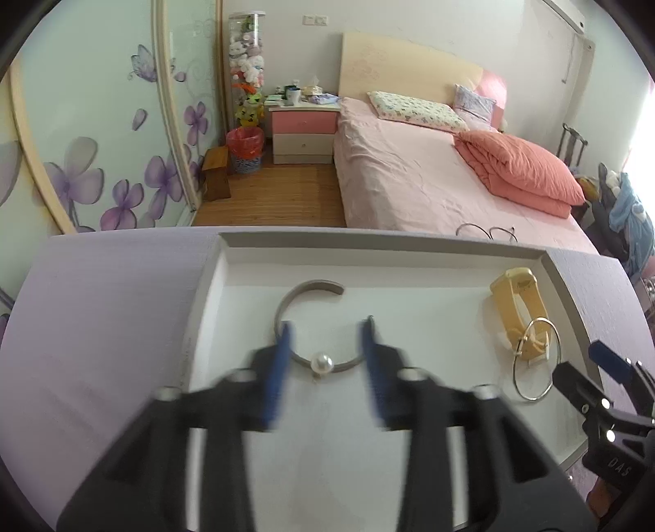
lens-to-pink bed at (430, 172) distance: 97 cm
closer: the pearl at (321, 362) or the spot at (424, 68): The pearl at (321, 362)
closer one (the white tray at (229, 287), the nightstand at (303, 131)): The white tray
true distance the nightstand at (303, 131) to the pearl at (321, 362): 172 cm
